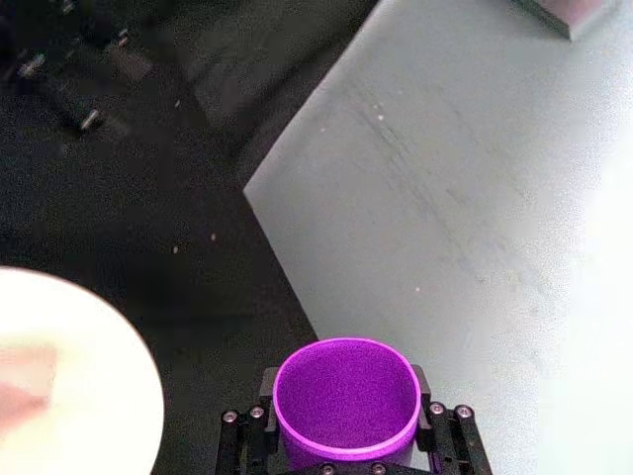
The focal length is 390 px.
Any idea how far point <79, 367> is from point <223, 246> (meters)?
0.240m
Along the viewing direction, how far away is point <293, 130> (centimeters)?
91.1cm
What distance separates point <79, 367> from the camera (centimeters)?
21.6cm
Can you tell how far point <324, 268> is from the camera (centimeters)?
82.5cm
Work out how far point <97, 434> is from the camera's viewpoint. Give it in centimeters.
20.2cm
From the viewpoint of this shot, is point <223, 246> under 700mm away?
Yes
